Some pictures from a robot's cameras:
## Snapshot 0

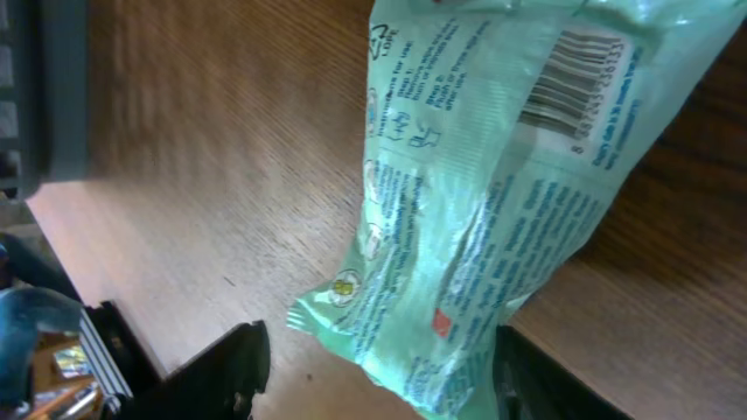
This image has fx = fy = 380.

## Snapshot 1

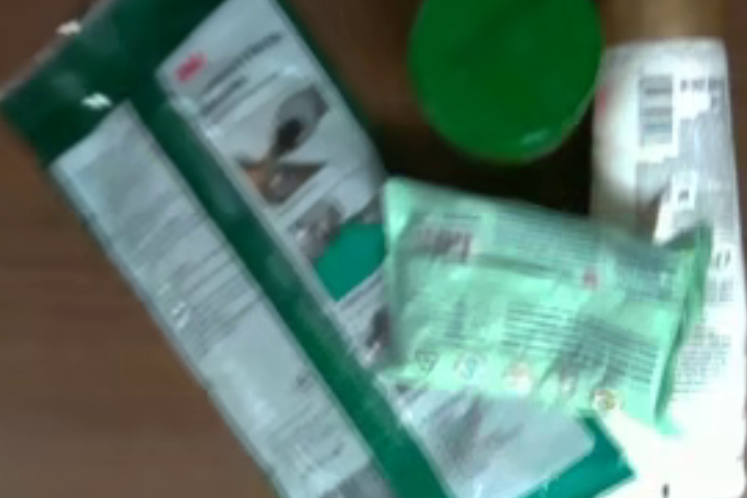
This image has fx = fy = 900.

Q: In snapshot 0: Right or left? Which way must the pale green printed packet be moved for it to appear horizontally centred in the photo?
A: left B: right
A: A: left
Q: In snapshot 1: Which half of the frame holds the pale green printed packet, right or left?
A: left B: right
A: B: right
